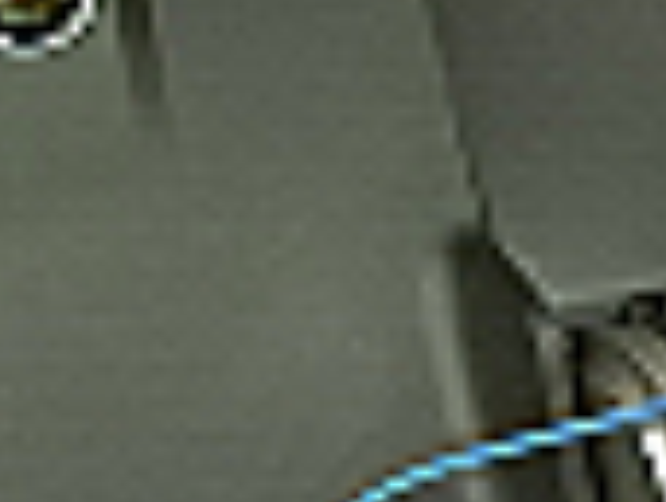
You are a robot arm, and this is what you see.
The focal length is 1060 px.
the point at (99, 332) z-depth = 42.9 cm
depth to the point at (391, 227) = 44.8 cm
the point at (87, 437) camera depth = 41.9 cm
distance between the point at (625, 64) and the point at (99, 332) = 28.5 cm
